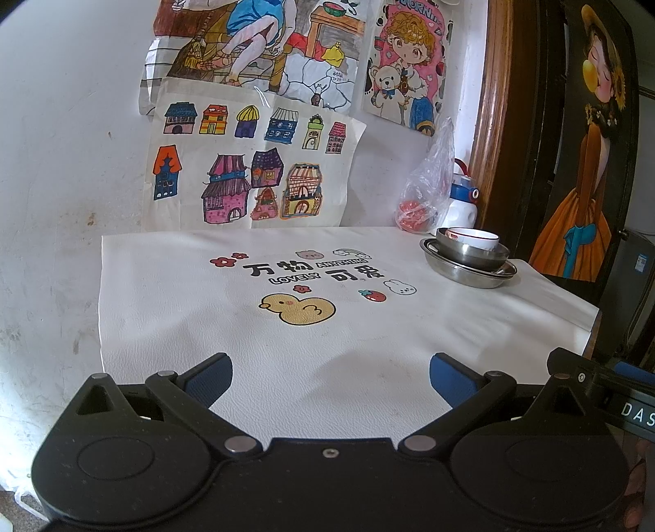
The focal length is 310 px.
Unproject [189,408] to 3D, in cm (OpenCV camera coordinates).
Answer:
(-3.7, 3.3, 6.9)

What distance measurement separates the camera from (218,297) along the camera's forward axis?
11.31 inches

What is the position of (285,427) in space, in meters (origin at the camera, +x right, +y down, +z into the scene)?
(-0.026, 0.087, 0.166)

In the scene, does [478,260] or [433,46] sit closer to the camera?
[478,260]

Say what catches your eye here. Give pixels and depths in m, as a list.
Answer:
- white printed table mat [287, 327]: 0.264 m

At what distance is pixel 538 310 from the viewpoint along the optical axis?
377mm

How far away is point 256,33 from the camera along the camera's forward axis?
359 mm

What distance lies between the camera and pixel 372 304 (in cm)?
33.3

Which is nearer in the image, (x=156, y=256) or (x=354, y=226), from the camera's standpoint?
(x=156, y=256)

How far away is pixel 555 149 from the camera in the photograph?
752 mm

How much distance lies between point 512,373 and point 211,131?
50.4 centimetres

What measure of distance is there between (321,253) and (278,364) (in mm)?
261

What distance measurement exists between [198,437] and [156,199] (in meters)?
0.445

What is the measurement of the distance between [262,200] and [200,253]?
0.579 feet

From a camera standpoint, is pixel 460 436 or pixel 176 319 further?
pixel 176 319

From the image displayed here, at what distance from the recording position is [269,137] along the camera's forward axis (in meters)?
0.464

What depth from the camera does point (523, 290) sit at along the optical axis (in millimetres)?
466

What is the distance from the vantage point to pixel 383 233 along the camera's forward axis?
2.096 ft
